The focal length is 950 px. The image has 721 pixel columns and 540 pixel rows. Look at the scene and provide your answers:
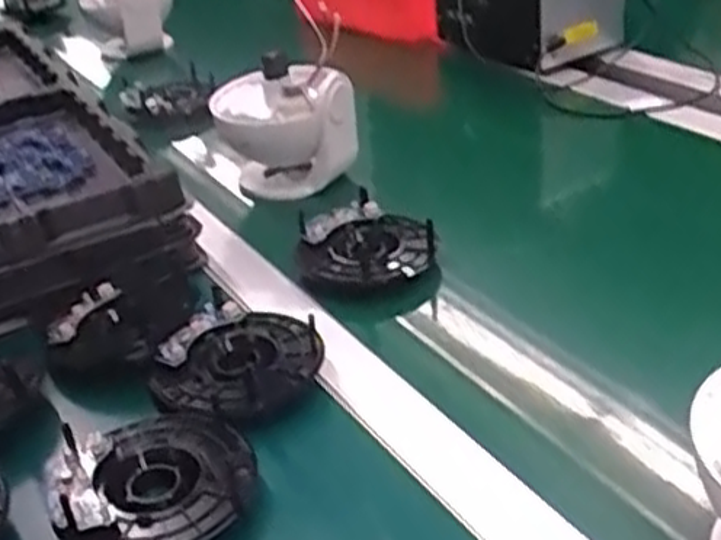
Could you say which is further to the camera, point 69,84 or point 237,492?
point 69,84

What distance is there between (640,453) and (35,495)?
1.088ft

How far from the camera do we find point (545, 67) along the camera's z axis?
3.385ft

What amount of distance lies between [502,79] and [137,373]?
0.619m

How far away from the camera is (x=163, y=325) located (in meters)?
0.563

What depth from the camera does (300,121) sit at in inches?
31.36

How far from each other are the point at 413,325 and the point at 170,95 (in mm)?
556

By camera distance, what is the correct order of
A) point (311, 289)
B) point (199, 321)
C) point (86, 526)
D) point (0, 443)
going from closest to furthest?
point (86, 526) → point (0, 443) → point (199, 321) → point (311, 289)

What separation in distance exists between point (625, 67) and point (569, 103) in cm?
6.8

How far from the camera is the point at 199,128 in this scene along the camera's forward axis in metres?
1.025

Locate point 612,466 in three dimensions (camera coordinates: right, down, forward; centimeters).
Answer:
(12.9, 10.1, 49.0)

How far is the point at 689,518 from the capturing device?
0.457m

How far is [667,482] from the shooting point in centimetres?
47.3

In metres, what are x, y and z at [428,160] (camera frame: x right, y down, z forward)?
(0.089, -0.145, 1.256)

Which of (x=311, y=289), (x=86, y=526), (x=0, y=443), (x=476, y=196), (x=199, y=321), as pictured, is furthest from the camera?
(x=476, y=196)

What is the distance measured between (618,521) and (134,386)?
11.15 inches

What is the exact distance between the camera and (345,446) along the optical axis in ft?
1.659

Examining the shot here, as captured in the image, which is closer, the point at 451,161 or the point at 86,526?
the point at 86,526

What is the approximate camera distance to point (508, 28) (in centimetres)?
112.3

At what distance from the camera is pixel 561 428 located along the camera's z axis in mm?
515

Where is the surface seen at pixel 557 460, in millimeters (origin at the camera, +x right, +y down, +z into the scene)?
(105, 102, 511)

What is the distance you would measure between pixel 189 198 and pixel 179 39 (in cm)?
72.9

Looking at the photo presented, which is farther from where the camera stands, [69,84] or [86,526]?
[69,84]
